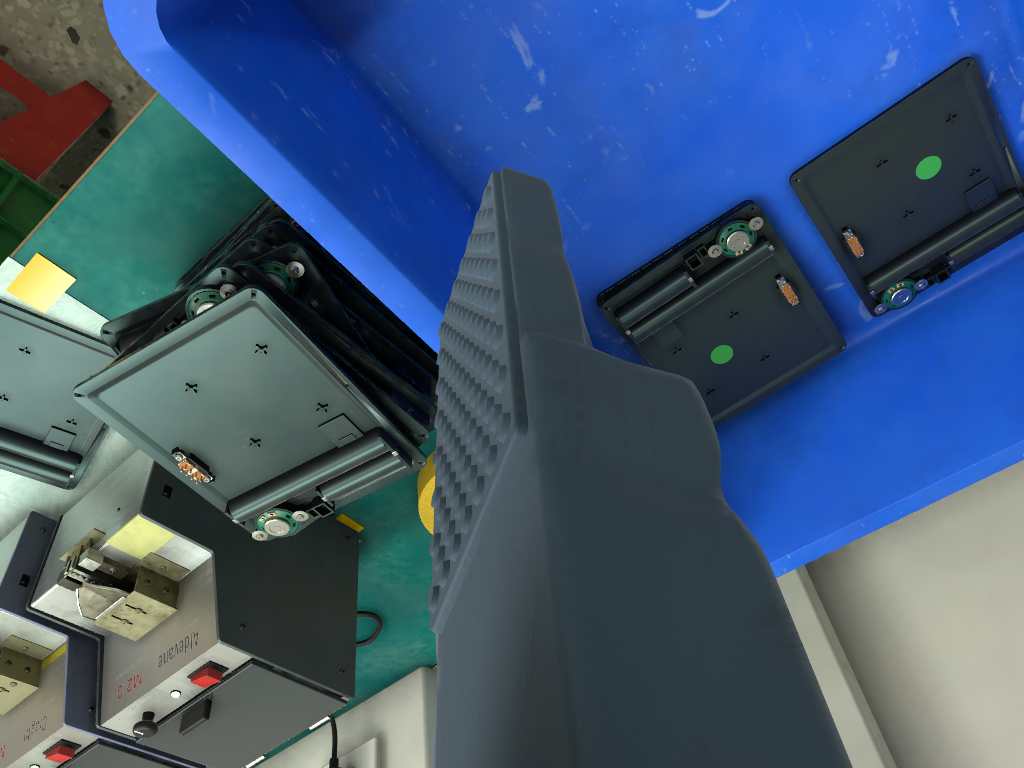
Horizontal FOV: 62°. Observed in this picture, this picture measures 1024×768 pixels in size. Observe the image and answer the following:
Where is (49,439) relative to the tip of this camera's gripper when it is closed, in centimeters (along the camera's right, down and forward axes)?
(-31.8, 6.1, 46.1)

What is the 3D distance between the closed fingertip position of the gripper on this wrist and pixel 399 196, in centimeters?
30.0

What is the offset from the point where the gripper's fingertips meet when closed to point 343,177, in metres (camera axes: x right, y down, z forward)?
(-0.068, -0.072, 0.245)

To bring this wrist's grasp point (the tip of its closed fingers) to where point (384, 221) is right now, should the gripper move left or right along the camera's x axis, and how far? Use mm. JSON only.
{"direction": "left", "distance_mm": 51}

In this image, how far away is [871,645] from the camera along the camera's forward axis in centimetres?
72.0

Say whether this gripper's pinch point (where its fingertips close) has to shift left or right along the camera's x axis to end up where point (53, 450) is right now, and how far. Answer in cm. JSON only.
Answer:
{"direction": "left", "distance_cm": 31.7}

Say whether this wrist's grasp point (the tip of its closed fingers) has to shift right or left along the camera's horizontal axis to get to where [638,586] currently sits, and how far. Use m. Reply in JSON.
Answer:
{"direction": "right", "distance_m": 0.018}

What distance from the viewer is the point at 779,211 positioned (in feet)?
1.80

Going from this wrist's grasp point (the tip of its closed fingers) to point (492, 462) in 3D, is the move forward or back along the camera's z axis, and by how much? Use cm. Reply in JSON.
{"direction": "back", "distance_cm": 5.9}

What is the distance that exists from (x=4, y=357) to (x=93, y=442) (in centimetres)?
8.6

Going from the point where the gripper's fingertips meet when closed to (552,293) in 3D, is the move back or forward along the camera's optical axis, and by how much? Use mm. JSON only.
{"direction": "back", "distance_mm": 40}

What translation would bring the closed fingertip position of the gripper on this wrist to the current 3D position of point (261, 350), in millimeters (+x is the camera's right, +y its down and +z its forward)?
(-113, 6, 273)

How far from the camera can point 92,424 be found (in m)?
0.60

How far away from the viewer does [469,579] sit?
0.09 meters

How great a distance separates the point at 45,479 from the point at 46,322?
14.7 centimetres

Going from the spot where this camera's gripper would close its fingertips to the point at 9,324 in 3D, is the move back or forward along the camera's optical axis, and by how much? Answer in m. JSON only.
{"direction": "forward", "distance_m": 0.399}

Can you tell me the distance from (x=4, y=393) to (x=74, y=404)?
0.04 metres

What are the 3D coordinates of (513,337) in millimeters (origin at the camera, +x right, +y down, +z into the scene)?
(0, -5, 93)

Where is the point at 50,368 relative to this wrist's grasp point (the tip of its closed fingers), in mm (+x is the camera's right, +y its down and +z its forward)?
(-297, 12, 425)

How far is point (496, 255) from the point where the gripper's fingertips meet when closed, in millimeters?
32
